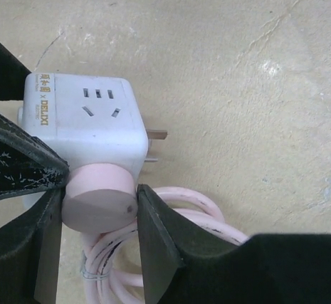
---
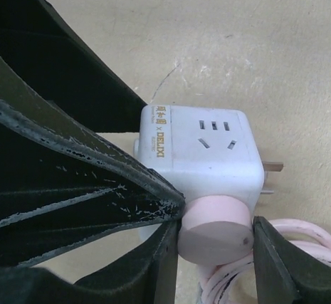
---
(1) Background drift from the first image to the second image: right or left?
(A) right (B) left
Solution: (A)
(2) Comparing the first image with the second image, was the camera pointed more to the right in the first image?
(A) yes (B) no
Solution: (A)
